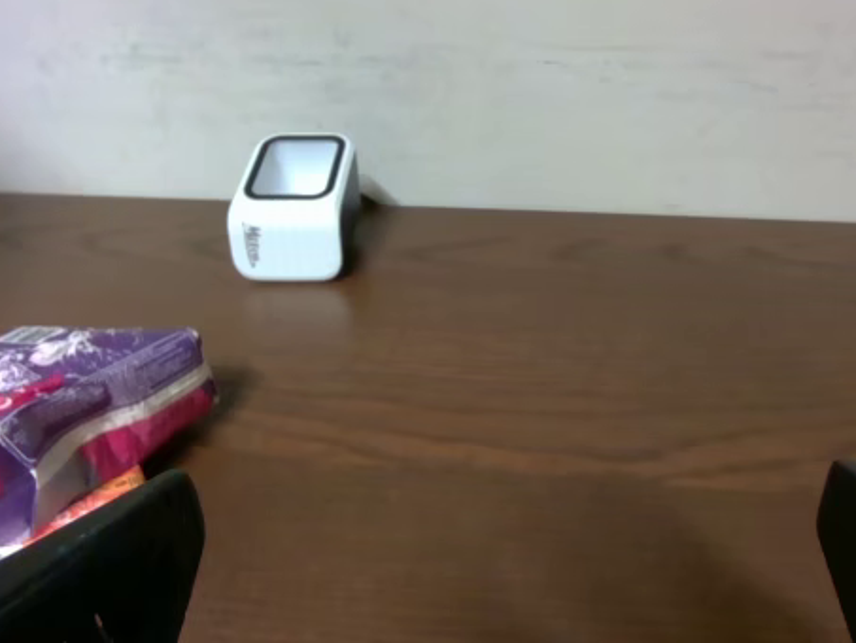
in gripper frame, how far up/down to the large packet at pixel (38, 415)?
Move the gripper 7.6 cm down.
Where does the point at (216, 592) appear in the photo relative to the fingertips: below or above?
In the photo, the point at (216, 592) is below the fingertips.
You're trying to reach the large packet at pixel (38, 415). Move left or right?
Going by the photo, left.
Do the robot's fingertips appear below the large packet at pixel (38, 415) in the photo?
Yes.
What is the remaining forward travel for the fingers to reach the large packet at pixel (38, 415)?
About 13.5 cm along the axis.
